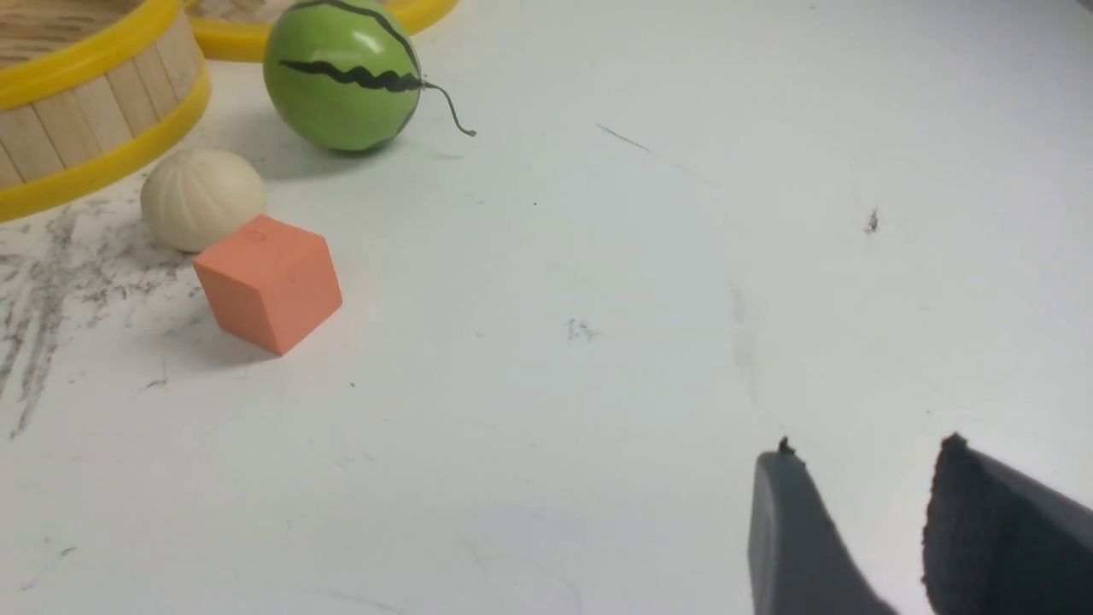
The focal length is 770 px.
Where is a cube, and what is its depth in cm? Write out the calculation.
Location: (267, 276)
Edge pixels: (216, 320), (327, 248)
Apparent size = √((327 - 216)² + (320 - 248)²) = 132 px
Real size ≈ 5.3 cm
Distance from the camera = focal length × real size / apparent size = 770 × 5.3 / 132 = 30.9 cm
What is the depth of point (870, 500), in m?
0.243
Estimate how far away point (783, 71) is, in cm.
45.8
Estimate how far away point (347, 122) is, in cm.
37.6
